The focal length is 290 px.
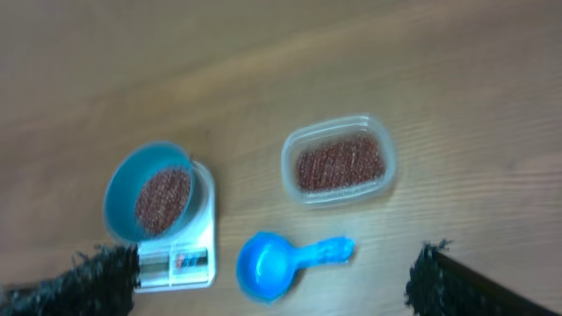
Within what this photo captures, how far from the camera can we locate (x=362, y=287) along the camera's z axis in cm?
40.7

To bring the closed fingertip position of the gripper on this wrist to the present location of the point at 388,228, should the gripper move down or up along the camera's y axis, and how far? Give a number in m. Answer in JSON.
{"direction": "down", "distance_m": 0.074}

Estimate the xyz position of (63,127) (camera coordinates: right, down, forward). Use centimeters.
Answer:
(-56.7, -7.6, 74.3)

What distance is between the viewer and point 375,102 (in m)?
0.512

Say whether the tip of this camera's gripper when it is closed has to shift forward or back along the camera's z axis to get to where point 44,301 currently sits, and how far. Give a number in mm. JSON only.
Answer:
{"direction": "back", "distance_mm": 37}

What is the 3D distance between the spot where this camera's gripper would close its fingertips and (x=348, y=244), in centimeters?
32.6

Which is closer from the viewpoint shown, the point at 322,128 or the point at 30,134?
the point at 322,128

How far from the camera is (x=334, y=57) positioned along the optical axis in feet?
1.893

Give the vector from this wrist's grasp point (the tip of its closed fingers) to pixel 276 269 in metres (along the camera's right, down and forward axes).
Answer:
(-0.004, 0.135, 0.335)

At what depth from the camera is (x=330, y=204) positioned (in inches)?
18.32

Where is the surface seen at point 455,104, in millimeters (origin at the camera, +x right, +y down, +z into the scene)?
(293, -86, 469)

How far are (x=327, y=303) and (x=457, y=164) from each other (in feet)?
0.940

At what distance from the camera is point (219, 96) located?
0.626 m

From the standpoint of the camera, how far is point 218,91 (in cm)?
63.2

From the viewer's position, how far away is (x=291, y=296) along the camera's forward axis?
0.430 metres

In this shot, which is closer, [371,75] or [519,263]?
[519,263]

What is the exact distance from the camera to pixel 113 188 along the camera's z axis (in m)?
0.484

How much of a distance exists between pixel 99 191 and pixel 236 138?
1.096ft

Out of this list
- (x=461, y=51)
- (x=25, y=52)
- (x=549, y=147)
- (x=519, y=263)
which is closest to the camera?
(x=519, y=263)

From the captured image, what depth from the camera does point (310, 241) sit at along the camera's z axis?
453mm

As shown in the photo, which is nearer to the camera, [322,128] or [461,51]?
[322,128]

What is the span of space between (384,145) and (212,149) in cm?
33.2

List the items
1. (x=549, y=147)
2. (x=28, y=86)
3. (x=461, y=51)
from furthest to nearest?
(x=28, y=86) → (x=461, y=51) → (x=549, y=147)

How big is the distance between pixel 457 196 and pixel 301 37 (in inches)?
17.17

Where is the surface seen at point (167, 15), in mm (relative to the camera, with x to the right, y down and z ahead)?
(-221, -281, 561)

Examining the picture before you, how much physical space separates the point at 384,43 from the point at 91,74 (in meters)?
0.668

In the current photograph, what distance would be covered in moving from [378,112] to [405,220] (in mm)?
191
